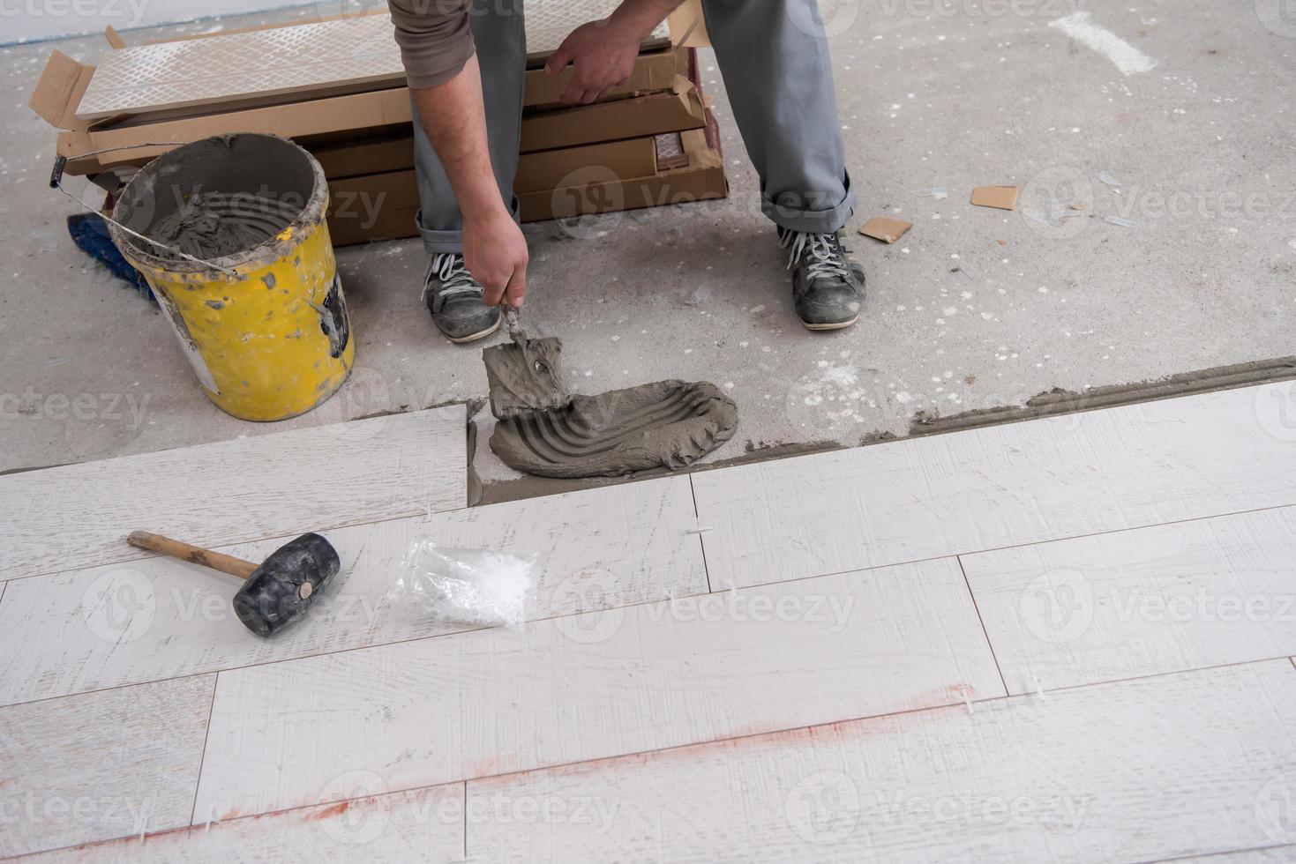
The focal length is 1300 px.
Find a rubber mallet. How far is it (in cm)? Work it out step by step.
Position in the image: (265, 578)
Opposite edges: (126, 539), (323, 588)
Size in the image = sqrt((323 - 126)^2 + (588 - 539)^2) = 203 px
Actual size: about 26.6 cm
Depth = focal length * actual size / size in the image = 1300 * 26.6 / 203 = 170.3 cm
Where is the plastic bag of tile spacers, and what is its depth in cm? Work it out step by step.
Position in the image: (467, 584)
Opposite edges: (398, 578), (534, 591)
Size in the image = sqrt((534 - 398)^2 + (591 - 578)^2) = 137 px
Actual size: about 18.3 cm
Depth = focal length * actual size / size in the image = 1300 * 18.3 / 137 = 173.6 cm
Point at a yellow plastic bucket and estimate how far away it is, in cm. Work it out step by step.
Position in the image: (243, 271)
Opposite edges: (192, 144), (301, 411)
Size in the image = sqrt((301 - 192)^2 + (411 - 144)^2) = 288 px
Actual size: about 43.7 cm
Depth = focal length * actual size / size in the image = 1300 * 43.7 / 288 = 197.3 cm
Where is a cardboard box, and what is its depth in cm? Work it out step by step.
Position in the image: (282, 116)
Opposite edges: (55, 127), (677, 85)
Size in the image = sqrt((677 - 55)^2 + (127 - 85)^2) = 623 px
Actual size: about 102.5 cm
Depth = focal length * actual size / size in the image = 1300 * 102.5 / 623 = 213.9 cm
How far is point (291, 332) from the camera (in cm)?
192.8
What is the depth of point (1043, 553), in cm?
169.8
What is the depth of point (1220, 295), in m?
2.000
